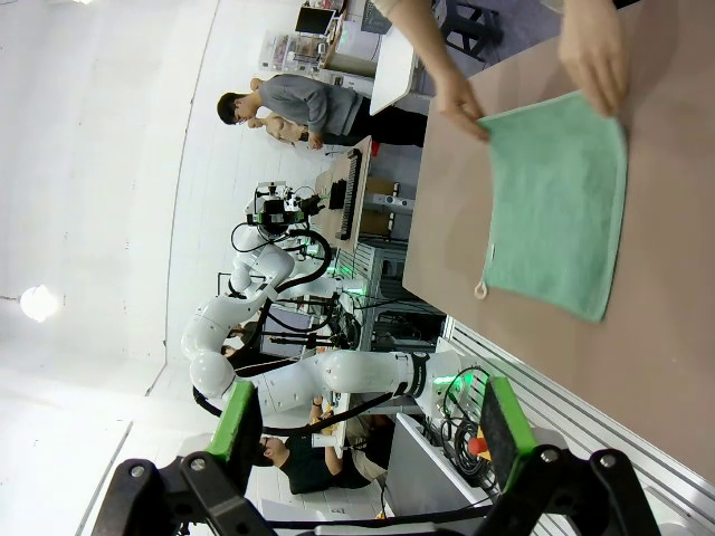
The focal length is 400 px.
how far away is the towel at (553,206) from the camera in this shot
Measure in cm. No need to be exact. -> 61
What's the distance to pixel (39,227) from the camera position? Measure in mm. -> 4126
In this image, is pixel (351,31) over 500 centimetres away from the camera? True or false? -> false
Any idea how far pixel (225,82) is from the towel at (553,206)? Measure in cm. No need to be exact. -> 501
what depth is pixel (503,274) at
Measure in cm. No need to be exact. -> 73
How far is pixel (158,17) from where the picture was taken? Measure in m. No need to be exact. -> 4.17
